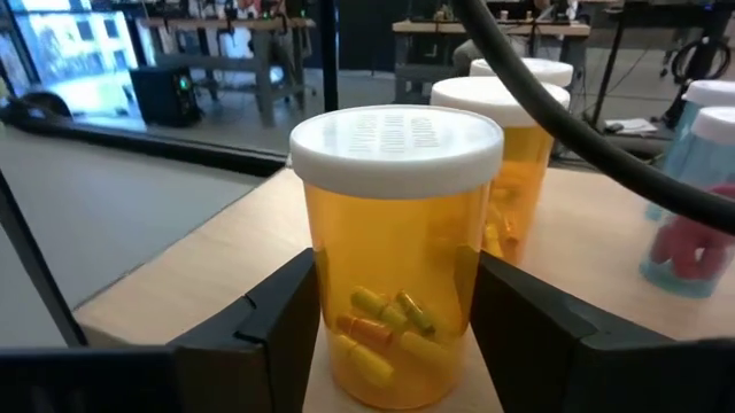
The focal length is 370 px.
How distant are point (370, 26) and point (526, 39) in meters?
1.849

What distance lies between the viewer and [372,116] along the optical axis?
0.087 m

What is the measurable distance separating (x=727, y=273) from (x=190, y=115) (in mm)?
3435

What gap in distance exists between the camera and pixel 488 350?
0.089 meters

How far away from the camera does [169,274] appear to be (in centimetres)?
14.7

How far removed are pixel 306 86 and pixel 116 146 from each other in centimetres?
379.7

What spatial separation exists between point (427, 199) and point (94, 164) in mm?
403

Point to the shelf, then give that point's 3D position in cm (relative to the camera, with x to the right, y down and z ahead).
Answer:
(247, 248), at (-5.0, 1.9, 16.3)

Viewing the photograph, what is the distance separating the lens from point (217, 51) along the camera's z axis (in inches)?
119.46

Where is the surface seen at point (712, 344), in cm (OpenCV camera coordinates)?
(3.6, 1.4, 3.8)

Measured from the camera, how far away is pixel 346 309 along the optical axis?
87 millimetres

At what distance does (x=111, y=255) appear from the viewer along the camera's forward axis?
0.770ft

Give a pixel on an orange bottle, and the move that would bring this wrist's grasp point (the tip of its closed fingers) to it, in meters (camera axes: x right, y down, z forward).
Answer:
(396,248), offset (-0.004, -0.010, -0.035)

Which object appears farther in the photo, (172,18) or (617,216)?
(172,18)

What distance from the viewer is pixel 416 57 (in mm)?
2671

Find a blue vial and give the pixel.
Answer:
(711, 158)

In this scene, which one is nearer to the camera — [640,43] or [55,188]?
[55,188]

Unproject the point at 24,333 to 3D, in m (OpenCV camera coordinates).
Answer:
(-0.163, 0.062, 0.179)

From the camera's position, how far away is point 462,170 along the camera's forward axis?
0.066m

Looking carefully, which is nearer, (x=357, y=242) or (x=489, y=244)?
(x=357, y=242)
